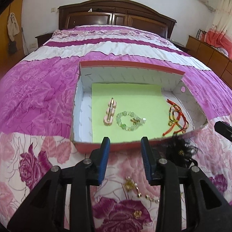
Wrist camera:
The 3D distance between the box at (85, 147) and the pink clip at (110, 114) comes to 92 mm.
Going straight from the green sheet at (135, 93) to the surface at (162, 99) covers 79 mm.
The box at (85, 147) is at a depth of 149 mm.
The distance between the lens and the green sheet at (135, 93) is 277 mm.
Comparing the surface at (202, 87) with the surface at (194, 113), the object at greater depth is the surface at (202, 87).
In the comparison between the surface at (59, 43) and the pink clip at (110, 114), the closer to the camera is the pink clip at (110, 114).
